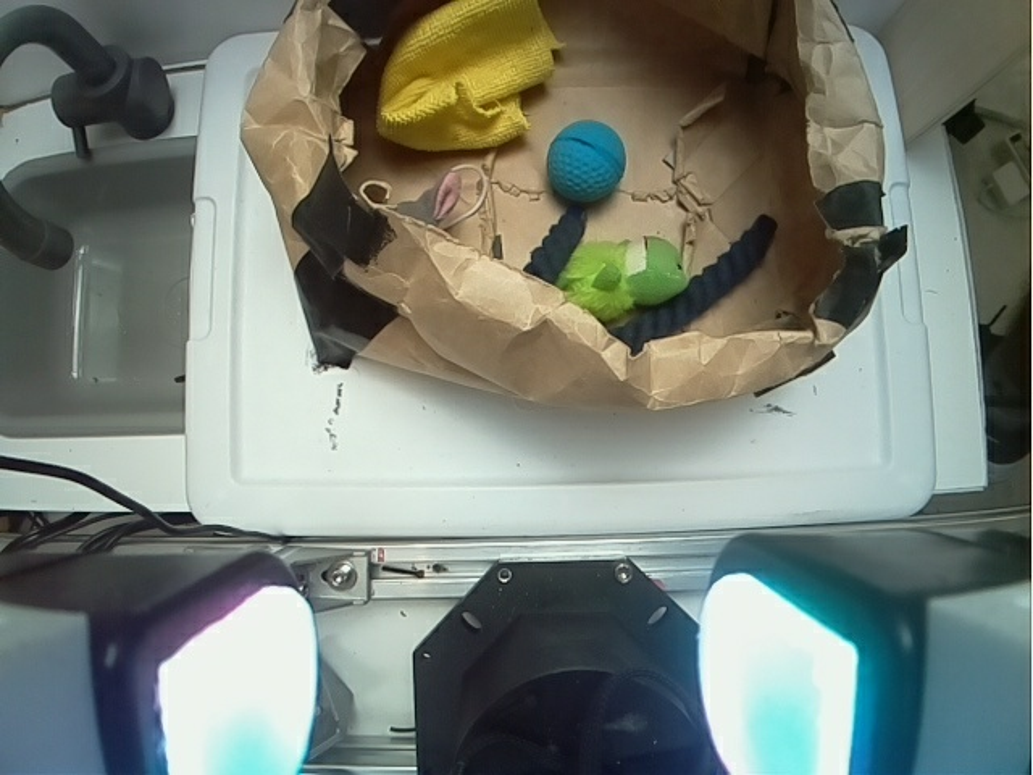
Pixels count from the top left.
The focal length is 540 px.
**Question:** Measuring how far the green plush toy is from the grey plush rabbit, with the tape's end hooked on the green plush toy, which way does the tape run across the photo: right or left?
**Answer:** left

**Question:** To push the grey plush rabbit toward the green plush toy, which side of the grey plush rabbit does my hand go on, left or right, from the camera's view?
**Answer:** left

